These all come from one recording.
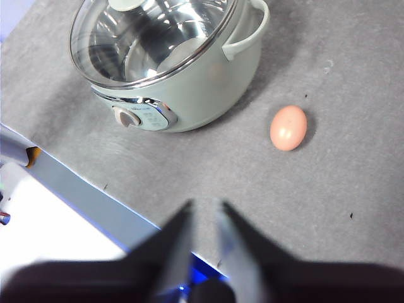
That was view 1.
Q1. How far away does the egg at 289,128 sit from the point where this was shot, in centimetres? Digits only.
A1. 34.6

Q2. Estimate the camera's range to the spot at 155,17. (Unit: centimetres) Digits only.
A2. 46.4

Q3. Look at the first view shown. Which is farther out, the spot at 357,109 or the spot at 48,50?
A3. spot at 48,50

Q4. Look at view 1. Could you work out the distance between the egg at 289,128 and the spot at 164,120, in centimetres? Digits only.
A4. 15.6

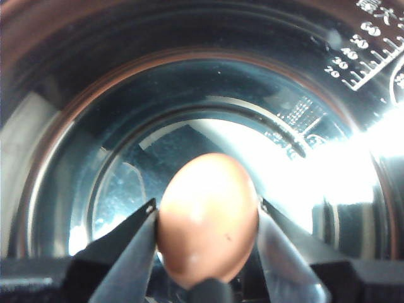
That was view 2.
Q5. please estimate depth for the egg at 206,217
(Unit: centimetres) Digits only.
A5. 11.2

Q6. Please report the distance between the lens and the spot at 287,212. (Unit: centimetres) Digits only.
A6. 17.5

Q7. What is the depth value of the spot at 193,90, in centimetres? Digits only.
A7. 17.7

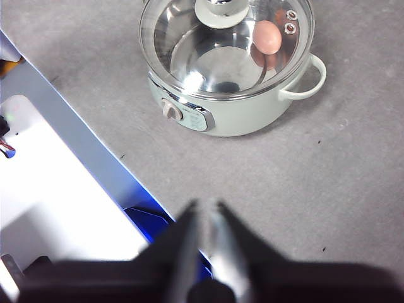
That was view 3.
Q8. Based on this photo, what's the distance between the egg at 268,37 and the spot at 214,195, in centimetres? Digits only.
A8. 25.9

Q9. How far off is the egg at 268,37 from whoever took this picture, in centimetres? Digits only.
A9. 44.0

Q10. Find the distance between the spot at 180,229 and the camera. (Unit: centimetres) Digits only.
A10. 9.8

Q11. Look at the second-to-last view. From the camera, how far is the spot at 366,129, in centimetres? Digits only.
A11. 13.7

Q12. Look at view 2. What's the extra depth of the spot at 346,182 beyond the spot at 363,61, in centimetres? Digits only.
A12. 3.0

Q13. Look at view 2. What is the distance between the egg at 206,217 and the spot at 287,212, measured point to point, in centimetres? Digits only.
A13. 8.1

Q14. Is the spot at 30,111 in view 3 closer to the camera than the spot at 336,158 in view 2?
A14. Nope.

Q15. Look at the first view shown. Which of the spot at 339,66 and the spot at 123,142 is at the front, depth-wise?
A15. spot at 339,66

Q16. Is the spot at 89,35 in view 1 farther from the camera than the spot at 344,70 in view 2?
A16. Yep.

